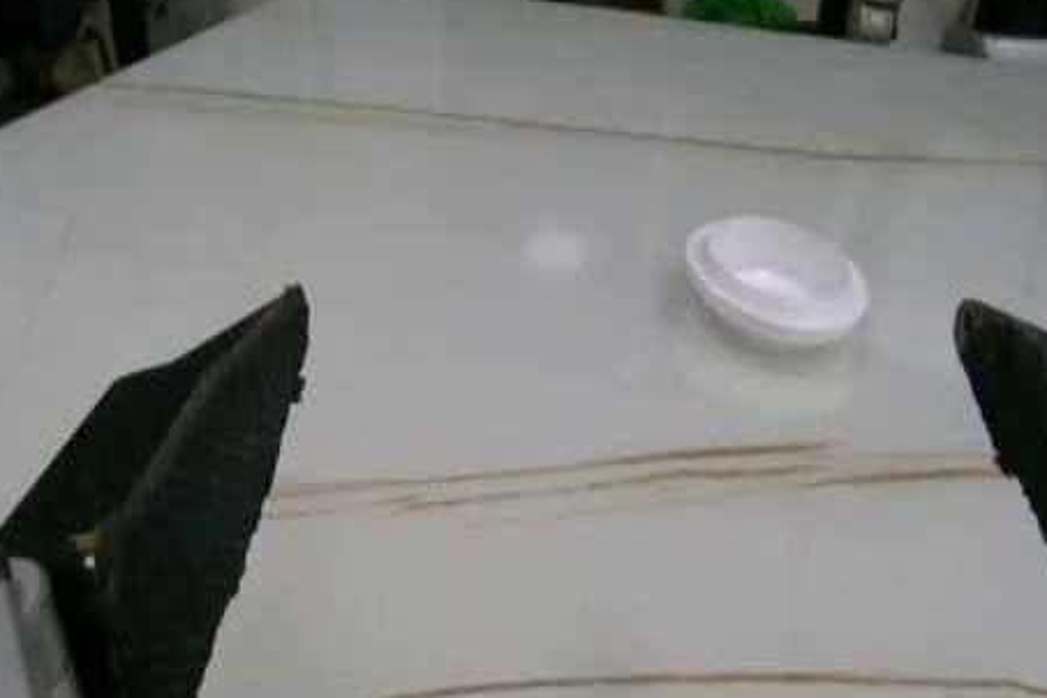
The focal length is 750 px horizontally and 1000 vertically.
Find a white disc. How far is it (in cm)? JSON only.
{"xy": [777, 276], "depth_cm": 41.9}
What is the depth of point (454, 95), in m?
0.63
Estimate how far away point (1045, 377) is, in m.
0.10
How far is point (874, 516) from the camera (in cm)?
29.4
